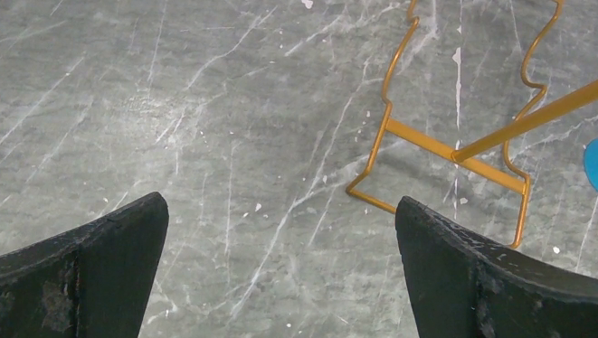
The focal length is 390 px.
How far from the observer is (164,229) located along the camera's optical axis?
0.147 meters

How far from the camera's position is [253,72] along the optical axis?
37.2cm

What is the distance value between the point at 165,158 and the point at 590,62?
508mm

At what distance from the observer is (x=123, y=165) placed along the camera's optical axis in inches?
12.86

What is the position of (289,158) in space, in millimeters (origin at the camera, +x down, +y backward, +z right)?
(-10, -360, -9)

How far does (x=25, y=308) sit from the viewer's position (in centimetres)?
7.2

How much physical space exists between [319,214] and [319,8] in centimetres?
21.7

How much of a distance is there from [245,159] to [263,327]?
14.2 cm

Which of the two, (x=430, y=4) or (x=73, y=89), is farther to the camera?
(x=430, y=4)

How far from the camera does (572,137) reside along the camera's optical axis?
0.438 metres

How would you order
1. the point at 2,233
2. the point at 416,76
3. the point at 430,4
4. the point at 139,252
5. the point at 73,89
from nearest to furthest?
the point at 139,252
the point at 2,233
the point at 73,89
the point at 416,76
the point at 430,4

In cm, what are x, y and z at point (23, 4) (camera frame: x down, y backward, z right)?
(-14.8, -33.9, -24.7)

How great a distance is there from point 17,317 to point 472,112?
429 mm

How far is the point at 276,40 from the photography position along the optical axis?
0.386 m

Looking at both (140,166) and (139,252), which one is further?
(140,166)

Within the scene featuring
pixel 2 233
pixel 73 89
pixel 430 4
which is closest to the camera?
pixel 2 233

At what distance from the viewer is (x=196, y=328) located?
1.020 ft

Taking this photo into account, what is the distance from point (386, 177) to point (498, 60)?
206 millimetres

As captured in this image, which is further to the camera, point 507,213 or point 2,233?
point 507,213

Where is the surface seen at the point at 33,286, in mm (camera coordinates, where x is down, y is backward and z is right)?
(23, -74, -51)

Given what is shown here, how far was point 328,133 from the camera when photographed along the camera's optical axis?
375 millimetres

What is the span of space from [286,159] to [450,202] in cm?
16.7

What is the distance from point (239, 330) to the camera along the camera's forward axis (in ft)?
1.042
